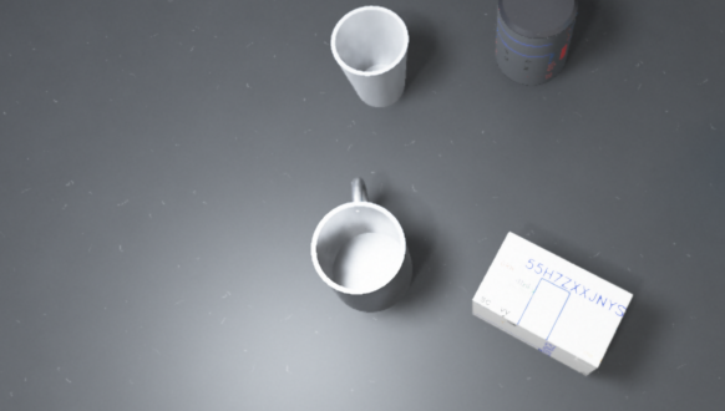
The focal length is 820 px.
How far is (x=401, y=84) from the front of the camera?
825 mm

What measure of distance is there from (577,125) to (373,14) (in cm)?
23.6

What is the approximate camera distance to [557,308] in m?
0.696

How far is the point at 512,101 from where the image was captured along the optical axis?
83.8cm

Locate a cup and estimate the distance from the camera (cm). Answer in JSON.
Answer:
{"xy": [371, 51], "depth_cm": 84.3}

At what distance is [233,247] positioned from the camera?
831mm

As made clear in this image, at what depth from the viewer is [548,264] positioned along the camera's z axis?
2.323ft

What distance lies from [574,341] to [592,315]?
0.027 m

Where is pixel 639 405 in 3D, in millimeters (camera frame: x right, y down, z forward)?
(251, 181, 738)

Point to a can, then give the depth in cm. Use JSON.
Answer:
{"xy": [535, 25], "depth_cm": 74.0}

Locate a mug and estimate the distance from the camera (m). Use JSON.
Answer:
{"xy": [363, 254], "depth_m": 0.808}

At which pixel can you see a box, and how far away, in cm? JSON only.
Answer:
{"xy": [551, 304], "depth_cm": 69.8}

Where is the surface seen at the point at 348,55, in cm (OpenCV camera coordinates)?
(-1.5, -15.1, 81.6)

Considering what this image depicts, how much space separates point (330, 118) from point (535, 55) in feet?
0.733

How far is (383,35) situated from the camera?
815 mm

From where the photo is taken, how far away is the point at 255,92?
879 millimetres

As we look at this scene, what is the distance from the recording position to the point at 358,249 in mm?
810
